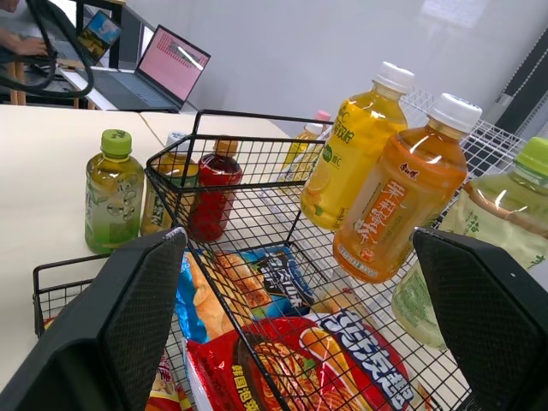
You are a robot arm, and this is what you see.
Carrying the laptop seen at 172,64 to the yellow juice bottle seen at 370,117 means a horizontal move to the right in the frame.
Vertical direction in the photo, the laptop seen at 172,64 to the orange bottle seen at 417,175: down.
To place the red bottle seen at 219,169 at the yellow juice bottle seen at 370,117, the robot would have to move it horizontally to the right in the image.
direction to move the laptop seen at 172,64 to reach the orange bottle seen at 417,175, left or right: right
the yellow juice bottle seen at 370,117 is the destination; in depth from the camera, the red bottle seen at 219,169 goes closer
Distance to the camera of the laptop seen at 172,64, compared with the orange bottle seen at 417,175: farther.
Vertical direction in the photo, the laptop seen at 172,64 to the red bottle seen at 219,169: down.
